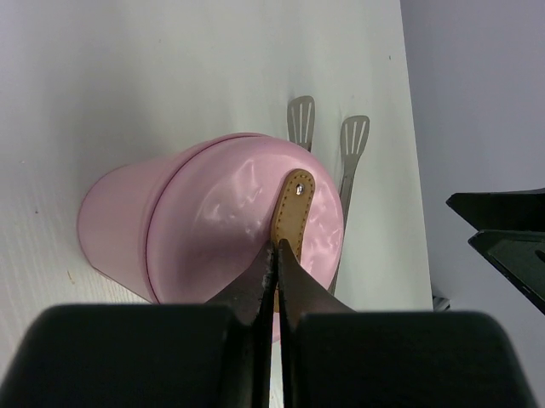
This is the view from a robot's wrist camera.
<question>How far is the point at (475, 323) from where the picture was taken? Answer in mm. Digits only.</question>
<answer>33</answer>
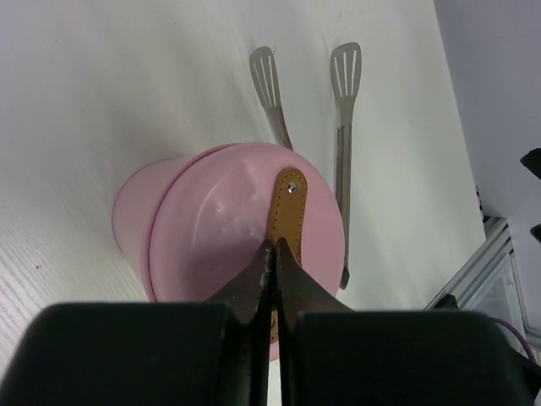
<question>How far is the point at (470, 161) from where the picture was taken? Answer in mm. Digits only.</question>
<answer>604</answer>
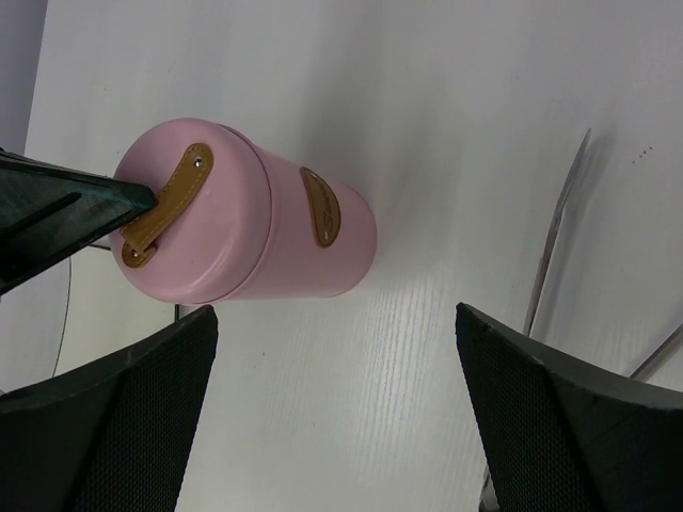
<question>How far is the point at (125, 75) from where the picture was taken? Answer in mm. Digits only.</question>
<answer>541</answer>
